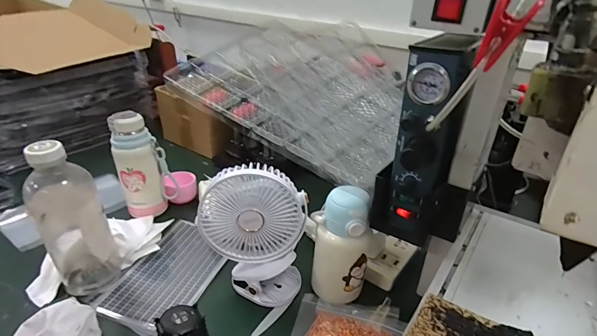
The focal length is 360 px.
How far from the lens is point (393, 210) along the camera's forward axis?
1.549 ft

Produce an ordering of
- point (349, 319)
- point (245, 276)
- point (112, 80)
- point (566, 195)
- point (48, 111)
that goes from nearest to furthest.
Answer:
1. point (566, 195)
2. point (349, 319)
3. point (245, 276)
4. point (48, 111)
5. point (112, 80)

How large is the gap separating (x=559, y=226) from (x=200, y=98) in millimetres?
547

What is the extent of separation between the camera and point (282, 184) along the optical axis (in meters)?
0.517

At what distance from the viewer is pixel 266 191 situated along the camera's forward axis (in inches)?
21.10

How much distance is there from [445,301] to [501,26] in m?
0.263

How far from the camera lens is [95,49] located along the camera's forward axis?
4.314ft

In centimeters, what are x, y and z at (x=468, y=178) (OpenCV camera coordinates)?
(20.1, 1.3, 41.5)

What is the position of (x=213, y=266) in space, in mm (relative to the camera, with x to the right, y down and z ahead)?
(-142, 167, 600)

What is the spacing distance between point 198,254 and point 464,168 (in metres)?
0.451

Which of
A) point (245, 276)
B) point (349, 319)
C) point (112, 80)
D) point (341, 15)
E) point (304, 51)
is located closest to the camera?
point (349, 319)

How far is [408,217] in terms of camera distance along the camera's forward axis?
46.2 centimetres

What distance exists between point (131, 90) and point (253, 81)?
0.514m

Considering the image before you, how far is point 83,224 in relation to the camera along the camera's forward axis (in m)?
0.494

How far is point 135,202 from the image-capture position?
2.251ft

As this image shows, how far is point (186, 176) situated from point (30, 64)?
2.647ft

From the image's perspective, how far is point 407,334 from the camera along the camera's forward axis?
1.070 ft

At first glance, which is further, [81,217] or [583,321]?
[81,217]

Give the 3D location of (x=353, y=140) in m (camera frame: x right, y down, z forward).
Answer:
(0.091, -0.043, 0.586)

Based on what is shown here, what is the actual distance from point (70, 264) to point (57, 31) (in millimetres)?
948

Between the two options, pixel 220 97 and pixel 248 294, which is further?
pixel 220 97

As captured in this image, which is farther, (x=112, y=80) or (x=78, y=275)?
(x=112, y=80)

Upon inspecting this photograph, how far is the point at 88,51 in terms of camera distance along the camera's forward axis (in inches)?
51.12
